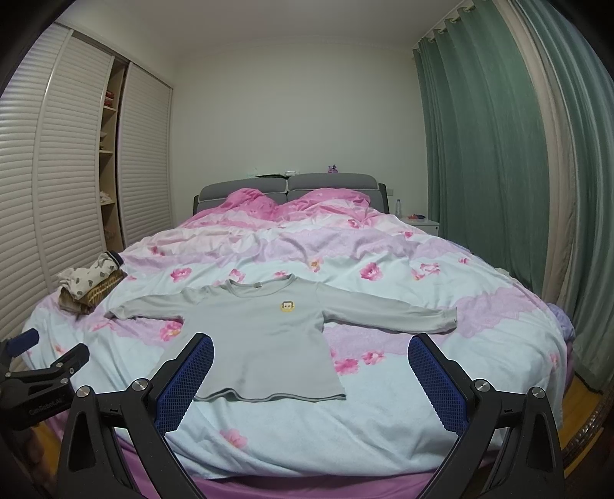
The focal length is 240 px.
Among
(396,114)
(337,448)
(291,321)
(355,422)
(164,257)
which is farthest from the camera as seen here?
(396,114)

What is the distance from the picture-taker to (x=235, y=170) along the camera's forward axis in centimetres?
230.9

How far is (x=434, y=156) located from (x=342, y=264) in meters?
2.133

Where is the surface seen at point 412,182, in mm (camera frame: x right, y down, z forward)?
(1128, -899, 2342)

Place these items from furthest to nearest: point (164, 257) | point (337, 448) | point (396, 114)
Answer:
point (396, 114)
point (164, 257)
point (337, 448)

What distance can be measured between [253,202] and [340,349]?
4.747 ft

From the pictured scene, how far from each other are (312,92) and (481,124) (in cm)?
172.6

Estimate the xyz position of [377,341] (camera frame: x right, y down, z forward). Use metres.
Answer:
(0.127, 0.145, 0.419)

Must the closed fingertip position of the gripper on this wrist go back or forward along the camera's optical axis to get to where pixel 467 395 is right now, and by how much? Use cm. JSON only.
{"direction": "back", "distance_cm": 7.0}

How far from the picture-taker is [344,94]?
2.069 m

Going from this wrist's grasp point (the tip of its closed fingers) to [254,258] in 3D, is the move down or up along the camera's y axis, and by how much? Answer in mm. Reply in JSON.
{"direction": "up", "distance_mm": 54}

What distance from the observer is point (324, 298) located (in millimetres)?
537

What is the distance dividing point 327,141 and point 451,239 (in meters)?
1.600

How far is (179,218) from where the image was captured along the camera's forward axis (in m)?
2.418

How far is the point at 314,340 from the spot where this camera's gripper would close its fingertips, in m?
0.314

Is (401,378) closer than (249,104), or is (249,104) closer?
(401,378)

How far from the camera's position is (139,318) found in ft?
1.536

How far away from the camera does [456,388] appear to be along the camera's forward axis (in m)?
0.066

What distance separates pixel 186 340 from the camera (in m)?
0.409

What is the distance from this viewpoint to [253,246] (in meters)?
0.799

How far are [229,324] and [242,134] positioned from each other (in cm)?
237.0

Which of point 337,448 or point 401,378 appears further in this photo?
point 401,378

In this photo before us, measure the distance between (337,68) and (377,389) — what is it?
289.6cm

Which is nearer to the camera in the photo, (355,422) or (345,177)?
(355,422)

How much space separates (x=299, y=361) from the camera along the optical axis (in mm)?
370

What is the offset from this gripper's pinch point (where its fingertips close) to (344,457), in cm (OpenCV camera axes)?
(3.6, 17.3, 6.2)

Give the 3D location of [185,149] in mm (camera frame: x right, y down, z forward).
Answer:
(-1420, -1309, 2194)
